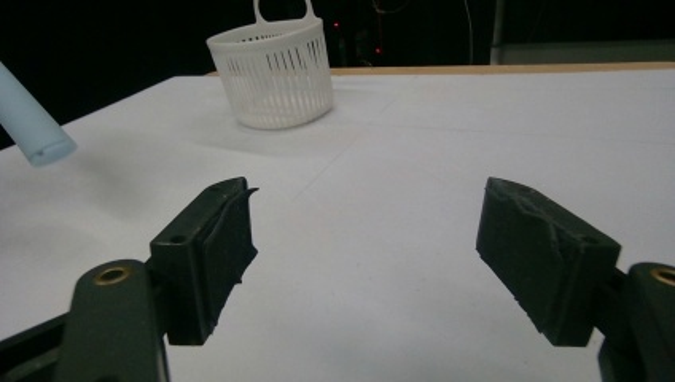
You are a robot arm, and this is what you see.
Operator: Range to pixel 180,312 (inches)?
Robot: 2.7 inches.
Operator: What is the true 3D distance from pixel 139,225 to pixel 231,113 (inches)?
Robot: That's roughly 8.6 inches.
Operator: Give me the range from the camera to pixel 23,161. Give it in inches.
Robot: The camera is 17.0 inches from pixel 23,161.
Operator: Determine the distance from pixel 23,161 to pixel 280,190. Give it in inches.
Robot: Close to 15.2 inches.
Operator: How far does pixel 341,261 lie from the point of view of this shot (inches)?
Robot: The camera is 7.9 inches from pixel 341,261.
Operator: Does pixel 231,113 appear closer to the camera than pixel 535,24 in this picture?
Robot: yes
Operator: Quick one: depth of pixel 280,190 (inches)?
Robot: It's 10.8 inches away.
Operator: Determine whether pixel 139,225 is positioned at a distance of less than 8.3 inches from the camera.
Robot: no
